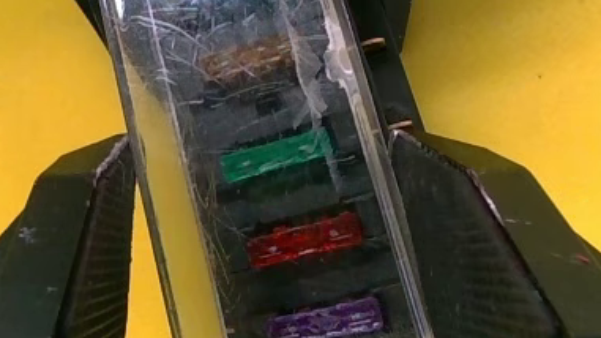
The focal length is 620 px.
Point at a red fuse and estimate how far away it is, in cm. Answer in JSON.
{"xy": [292, 242], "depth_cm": 10.0}
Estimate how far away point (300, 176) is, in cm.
10.2
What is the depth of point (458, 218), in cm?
7.6
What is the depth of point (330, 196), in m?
0.099
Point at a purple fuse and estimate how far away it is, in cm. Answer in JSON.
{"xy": [352, 318], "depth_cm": 9.5}
